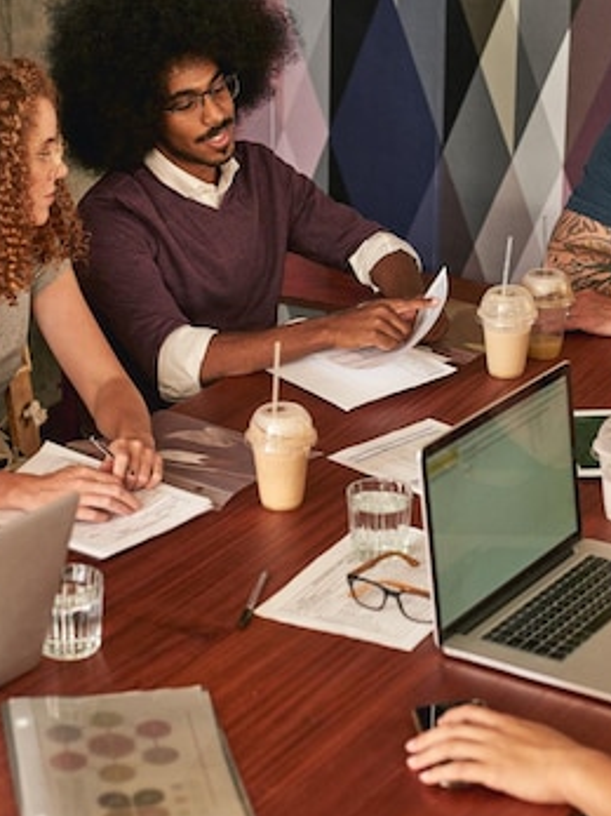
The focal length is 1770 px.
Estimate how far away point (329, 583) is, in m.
2.023
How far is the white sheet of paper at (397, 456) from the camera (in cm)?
245.3
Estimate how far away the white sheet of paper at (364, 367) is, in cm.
277.0
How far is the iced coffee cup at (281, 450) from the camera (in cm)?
225.8
